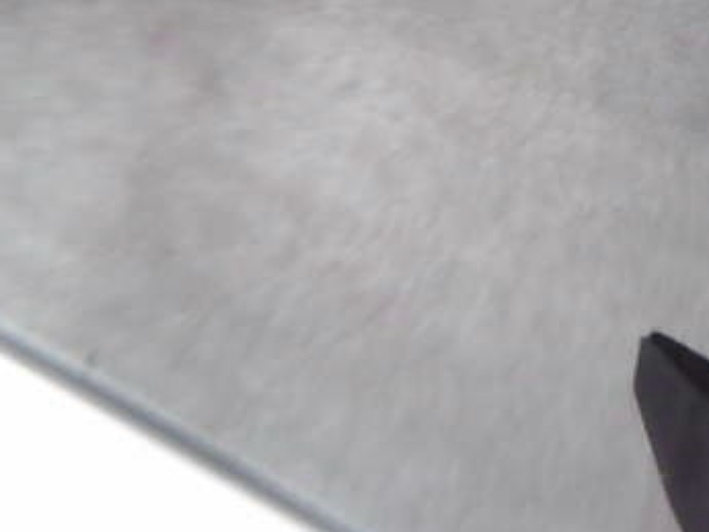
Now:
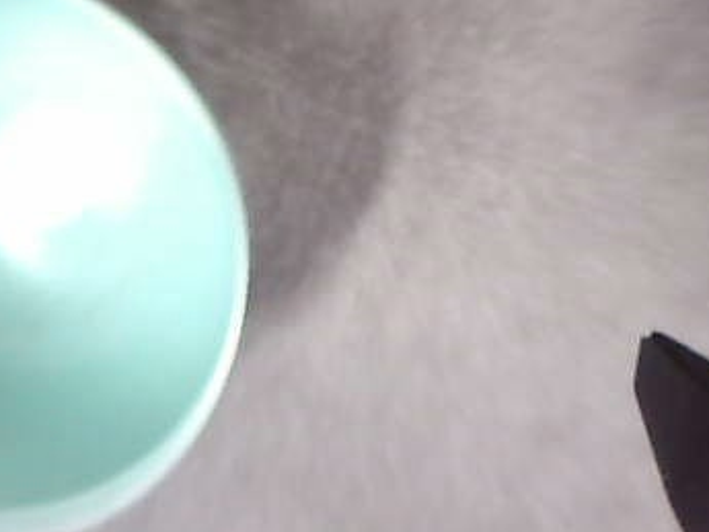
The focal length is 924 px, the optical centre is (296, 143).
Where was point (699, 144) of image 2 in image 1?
out of view
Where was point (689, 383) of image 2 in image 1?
on the gripper
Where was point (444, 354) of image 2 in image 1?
[554, 332]
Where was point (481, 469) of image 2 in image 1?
[585, 423]
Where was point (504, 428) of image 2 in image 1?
[601, 390]
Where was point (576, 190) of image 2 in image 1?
[647, 208]
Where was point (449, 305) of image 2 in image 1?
[556, 295]
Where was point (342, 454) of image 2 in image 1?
[480, 409]
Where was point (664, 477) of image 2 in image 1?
on the gripper
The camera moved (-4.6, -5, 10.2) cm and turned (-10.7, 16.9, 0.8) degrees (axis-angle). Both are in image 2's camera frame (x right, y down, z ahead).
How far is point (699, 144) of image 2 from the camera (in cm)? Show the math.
Same point in image 1: out of view, so can't triangulate
Depth by eye ≈ 21.7 cm
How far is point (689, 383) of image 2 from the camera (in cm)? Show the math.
Same point in image 1: it moves with the camera, so can't triangulate
Depth by eye ≈ 10.7 cm
